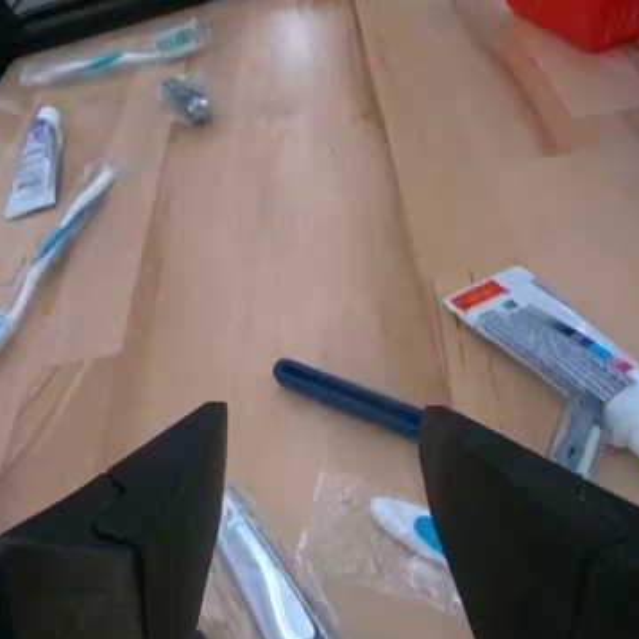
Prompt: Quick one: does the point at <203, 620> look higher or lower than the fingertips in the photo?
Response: Lower

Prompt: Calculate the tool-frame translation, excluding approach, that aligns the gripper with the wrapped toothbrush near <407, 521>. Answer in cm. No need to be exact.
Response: Right: 3 cm, down: 6 cm

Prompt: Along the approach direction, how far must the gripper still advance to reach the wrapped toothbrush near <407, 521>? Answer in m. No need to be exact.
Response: 0.05 m

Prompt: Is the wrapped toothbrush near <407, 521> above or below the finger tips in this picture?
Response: Below

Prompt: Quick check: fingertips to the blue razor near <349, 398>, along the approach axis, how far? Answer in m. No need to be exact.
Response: 0.10 m

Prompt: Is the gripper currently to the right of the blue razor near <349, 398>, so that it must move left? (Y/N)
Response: N

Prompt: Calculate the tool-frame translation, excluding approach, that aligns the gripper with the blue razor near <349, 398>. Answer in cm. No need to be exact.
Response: Right: 1 cm, down: 4 cm

